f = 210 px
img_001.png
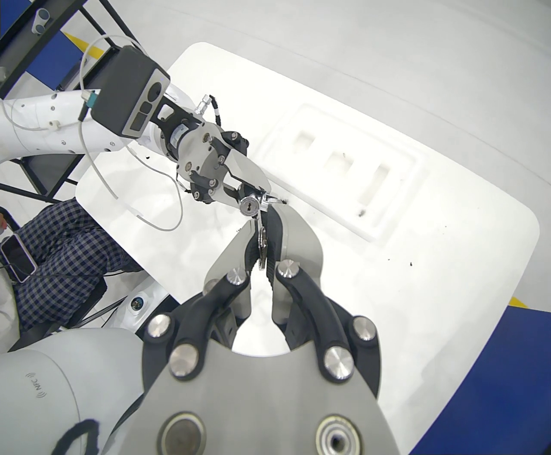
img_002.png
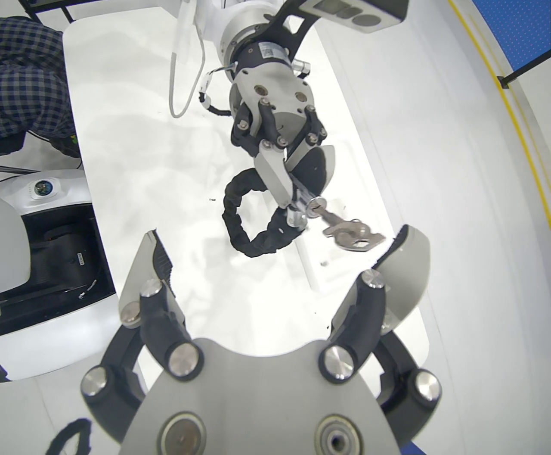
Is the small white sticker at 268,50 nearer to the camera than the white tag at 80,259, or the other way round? The small white sticker
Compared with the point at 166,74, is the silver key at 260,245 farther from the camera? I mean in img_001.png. Nope
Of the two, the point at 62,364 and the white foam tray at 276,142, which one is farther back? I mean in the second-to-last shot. The white foam tray at 276,142
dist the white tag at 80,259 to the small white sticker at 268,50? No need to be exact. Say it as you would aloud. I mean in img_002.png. Seventy-nine centimetres
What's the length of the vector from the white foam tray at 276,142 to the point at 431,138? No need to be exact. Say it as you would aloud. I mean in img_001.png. One hundred six centimetres
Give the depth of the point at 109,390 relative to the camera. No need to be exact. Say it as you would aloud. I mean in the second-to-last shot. Twenty-nine centimetres
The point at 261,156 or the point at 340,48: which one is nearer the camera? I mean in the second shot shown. The point at 261,156
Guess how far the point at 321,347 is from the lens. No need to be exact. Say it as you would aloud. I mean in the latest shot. Six centimetres
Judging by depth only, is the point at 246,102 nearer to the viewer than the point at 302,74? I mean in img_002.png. Yep
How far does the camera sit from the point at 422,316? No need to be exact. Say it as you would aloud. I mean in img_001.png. Thirty-eight centimetres
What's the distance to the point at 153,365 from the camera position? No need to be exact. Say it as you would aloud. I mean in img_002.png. Thirty-five centimetres
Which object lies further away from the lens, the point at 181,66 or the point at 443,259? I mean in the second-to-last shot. The point at 181,66
